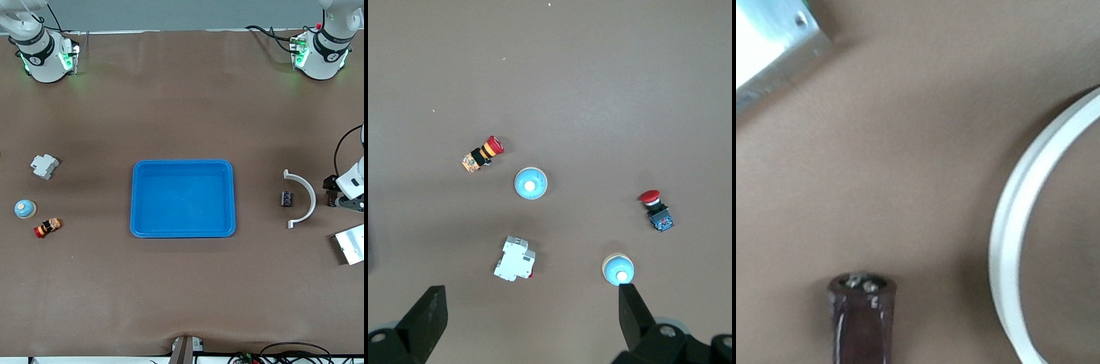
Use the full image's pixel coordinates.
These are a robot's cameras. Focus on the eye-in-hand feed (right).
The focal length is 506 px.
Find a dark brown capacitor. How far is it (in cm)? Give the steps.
Position in the image: (863, 350)
Endpoints: (834, 349), (891, 349)
Size in pixels = 891 − 834 = 57 px
Actual size ≈ 2.5 cm
Depth = focal length × actual size ÷ size in pixels = 506 × 2.5 ÷ 57 = 22.2 cm
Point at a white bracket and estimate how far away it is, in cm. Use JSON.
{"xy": [1006, 260], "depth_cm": 20.2}
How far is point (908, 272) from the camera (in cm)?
23.2
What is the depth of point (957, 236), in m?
0.227
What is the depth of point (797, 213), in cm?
23.1
